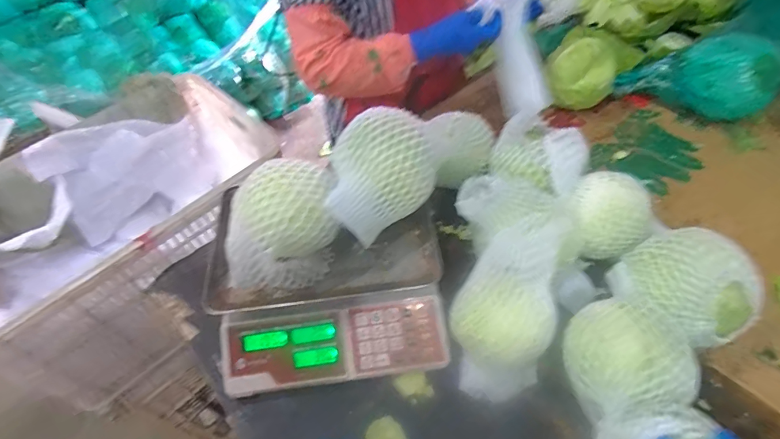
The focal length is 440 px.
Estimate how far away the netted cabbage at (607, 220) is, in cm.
67.1
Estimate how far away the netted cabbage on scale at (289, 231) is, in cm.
58.4
